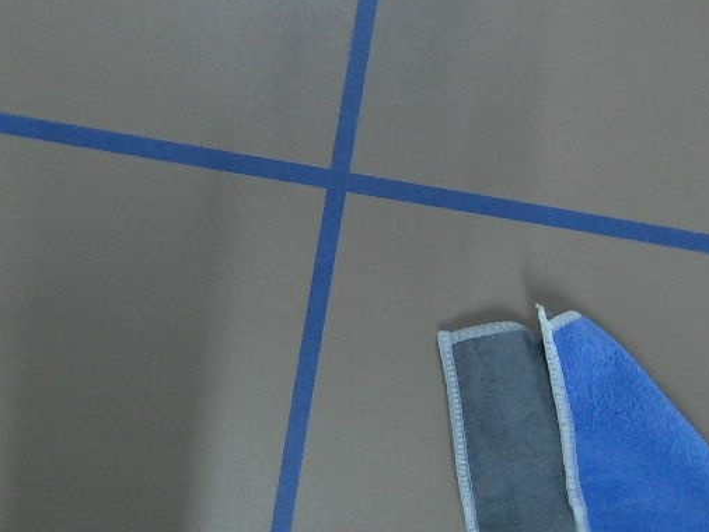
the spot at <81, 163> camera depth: 32.1 cm.
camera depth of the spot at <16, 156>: 31.8 cm.
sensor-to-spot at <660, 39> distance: 35.2 cm.
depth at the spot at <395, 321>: 33.6 cm.
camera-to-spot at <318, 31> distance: 33.4 cm.
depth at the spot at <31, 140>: 31.9 cm.
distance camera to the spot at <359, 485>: 33.3 cm.
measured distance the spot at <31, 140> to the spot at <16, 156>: 1.1 cm.
